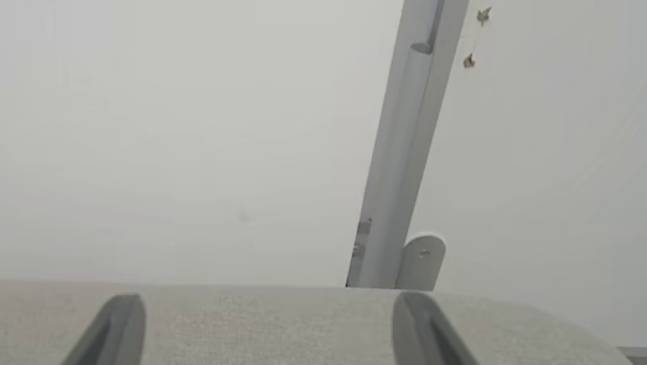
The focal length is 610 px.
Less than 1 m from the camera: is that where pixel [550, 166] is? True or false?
true
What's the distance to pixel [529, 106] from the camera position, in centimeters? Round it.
It's 66 cm away.
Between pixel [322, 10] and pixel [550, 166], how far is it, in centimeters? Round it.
approx 36 cm
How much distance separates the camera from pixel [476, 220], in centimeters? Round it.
Close to 73 cm.
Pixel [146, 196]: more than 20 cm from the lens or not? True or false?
true
